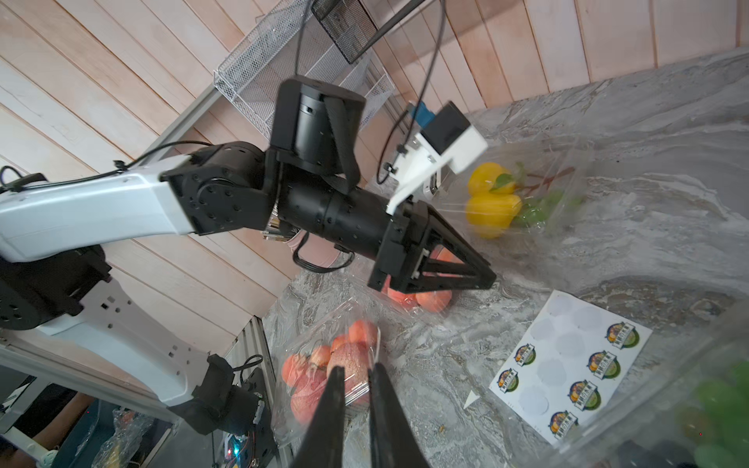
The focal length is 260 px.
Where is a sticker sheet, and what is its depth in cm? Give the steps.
Pixel: (558, 379)
Endpoints: (528, 422), (605, 310)
Span in pixels = √((605 - 528)² + (422 - 310)²) = 136 px
Real span ≈ 11.8 cm
Distance from the camera = focal length × real span / span in pixels = 260 × 11.8 / 136 = 22.6 cm
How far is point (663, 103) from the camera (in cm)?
32.0
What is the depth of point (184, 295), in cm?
68.7
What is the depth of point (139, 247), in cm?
62.4
